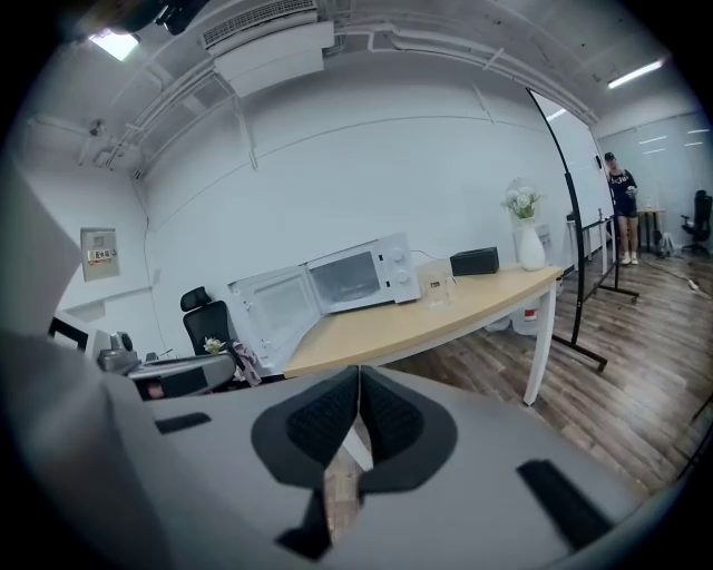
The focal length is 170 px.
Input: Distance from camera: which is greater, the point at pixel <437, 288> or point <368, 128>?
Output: point <368, 128>
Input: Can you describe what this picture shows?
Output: A wide-angle view from a gripper in an office-like room shows a wooden-topped table with an open white microwave, a black box and a vase of white flowers, with a person standing in the background at the right.
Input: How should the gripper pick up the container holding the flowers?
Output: Gently, keeping it upright
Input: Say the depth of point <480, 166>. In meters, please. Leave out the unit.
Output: 1.29
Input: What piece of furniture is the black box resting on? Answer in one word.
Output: Table
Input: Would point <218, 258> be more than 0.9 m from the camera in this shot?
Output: yep
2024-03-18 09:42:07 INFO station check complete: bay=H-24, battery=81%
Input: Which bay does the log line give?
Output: H-24
